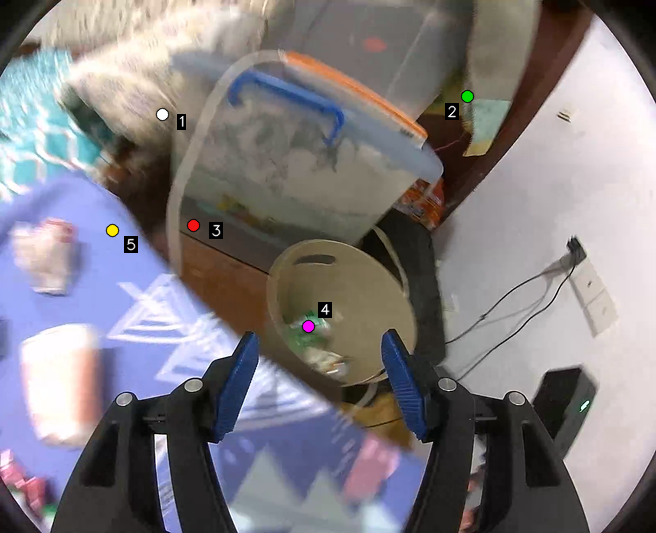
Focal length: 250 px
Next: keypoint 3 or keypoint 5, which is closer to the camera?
keypoint 5
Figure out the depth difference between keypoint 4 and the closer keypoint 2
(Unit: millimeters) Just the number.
169
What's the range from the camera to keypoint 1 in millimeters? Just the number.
302
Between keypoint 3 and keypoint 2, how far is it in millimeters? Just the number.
555
